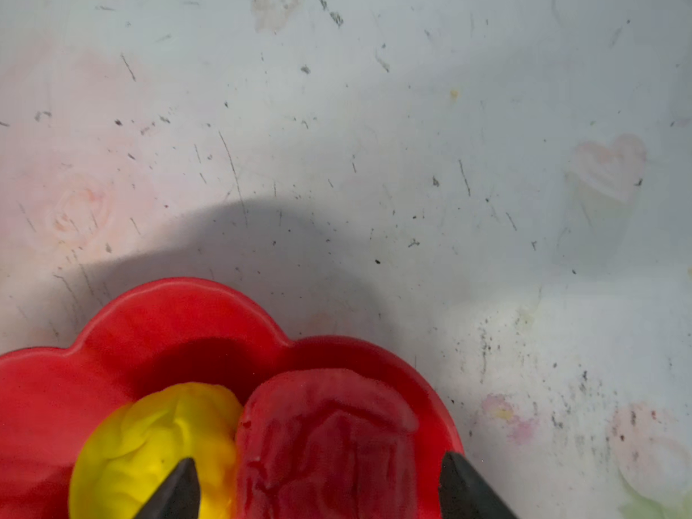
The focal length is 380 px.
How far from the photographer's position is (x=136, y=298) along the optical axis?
0.145 metres

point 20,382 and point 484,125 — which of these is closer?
point 20,382

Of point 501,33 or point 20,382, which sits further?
point 501,33

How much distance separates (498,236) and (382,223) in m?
0.060

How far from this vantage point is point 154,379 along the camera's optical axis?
166 millimetres

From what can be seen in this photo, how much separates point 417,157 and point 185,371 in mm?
153

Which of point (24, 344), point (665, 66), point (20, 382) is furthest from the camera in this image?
point (665, 66)

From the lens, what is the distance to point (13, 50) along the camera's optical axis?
0.207 metres

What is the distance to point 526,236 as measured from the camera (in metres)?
0.205

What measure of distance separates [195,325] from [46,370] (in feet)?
0.218

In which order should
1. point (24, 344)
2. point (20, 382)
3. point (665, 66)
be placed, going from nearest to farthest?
point (20, 382)
point (24, 344)
point (665, 66)

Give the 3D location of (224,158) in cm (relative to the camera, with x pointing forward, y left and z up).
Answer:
(20.4, 6.7, 5.2)

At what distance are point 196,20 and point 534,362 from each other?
0.251 meters

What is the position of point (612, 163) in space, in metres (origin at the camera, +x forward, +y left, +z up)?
(0.210, -0.137, 0.047)

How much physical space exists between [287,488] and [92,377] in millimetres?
104

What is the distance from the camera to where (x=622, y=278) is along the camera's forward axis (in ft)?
0.672

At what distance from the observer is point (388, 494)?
11.4 centimetres

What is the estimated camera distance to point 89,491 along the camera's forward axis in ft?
0.433

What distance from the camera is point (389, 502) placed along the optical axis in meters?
0.114

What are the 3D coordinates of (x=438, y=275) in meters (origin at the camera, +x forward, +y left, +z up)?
(0.202, -0.047, -0.008)

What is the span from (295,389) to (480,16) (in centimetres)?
21.0

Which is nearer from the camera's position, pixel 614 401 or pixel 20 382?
pixel 20 382

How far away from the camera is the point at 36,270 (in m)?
0.196
